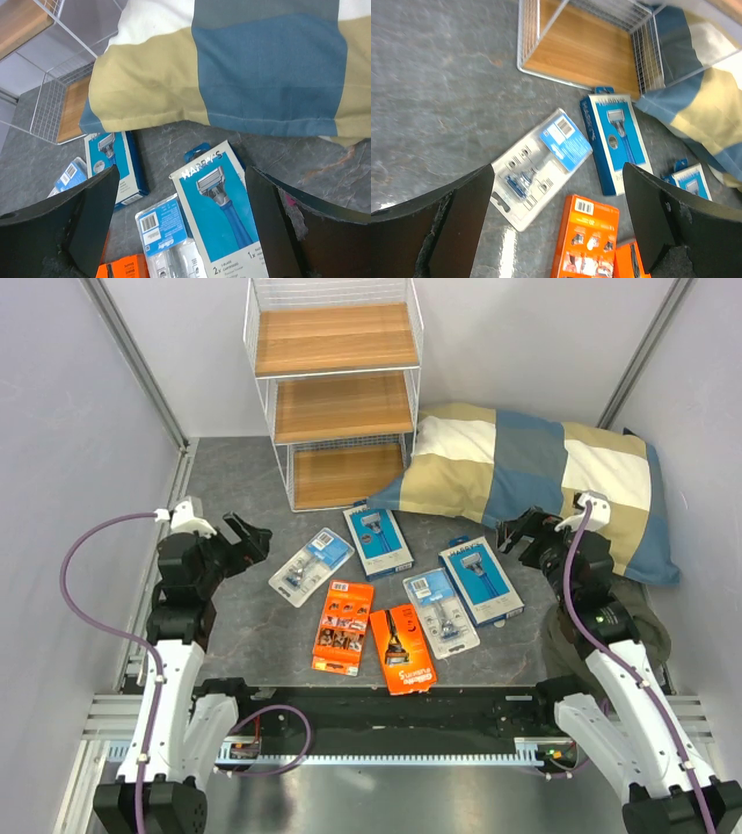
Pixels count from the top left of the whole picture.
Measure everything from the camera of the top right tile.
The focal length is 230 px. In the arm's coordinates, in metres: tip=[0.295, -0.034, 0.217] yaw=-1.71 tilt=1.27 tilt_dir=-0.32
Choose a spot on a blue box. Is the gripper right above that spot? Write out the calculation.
Blue box: at (614, 139)
Where the gripper would land: (486, 195)
Gap right in the picture: about 0.218 m
Gap up in the picture: about 0.111 m
Picture right, in the arm's axes = (cos(yaw), sin(yaw)) = (cos(-1.71), sin(-1.71)) = (-0.139, -0.990)
Picture up, in the arm's axes = (-sin(yaw), cos(yaw)) = (0.990, -0.139)
Move = gap right * picture right + gap up * picture up = 0.218 * (-0.139, -0.990) + 0.111 * (0.990, -0.139) = (0.080, -0.231) m
Goal = tip + move = (0.295, -0.034) + (0.080, -0.231) = (0.375, -0.265) m
Distance to move = sqrt(0.080^2 + (-0.231)^2) = 0.244 m
Lined up (within 0.02 m)? 0.244 >= 0.02, so no
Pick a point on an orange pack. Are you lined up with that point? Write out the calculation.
Orange pack: at (586, 237)
Where the gripper would land: (486, 195)
Gap right in the picture: about 0.155 m
Gap up in the picture: about -0.059 m
Picture right, in the arm's axes = (cos(yaw), sin(yaw)) = (cos(-1.71), sin(-1.71)) = (-0.139, -0.990)
Picture up, in the arm's axes = (-sin(yaw), cos(yaw)) = (0.990, -0.139)
Move = gap right * picture right + gap up * picture up = 0.155 * (-0.139, -0.990) + (-0.059) * (0.990, -0.139) = (-0.080, -0.145) m
Goal = tip + move = (0.295, -0.034) + (-0.080, -0.145) = (0.215, -0.179) m
Distance to move = sqrt((-0.080)^2 + (-0.145)^2) = 0.166 m
Lined up (within 0.02 m)? 0.166 >= 0.02, so no
